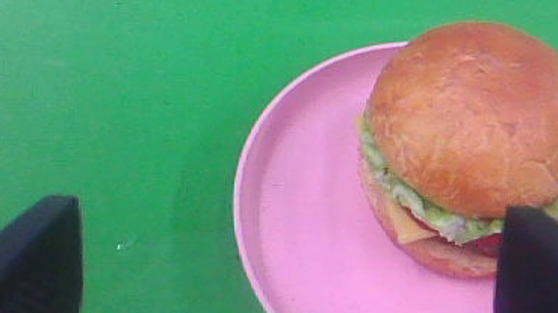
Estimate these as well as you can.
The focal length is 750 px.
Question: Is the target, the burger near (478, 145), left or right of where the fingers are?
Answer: right

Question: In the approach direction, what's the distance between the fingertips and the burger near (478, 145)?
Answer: ~16.5 cm

